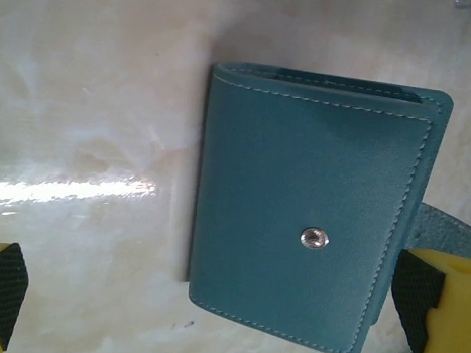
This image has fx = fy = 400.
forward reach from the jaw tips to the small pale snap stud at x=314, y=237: 4 centimeters
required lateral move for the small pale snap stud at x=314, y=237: right
